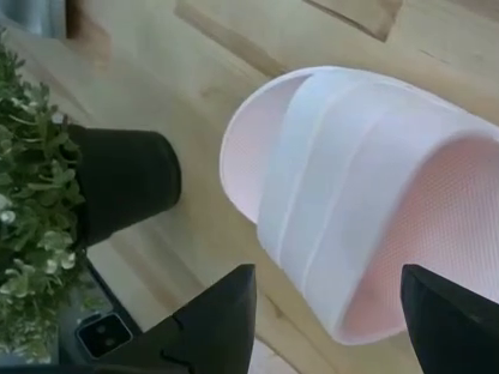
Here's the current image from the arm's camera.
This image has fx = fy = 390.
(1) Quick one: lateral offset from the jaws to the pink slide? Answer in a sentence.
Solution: It's 15 millimeters to the right.
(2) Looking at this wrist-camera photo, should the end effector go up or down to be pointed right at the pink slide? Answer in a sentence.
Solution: The gripper should go up.
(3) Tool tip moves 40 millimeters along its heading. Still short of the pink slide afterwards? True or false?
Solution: False
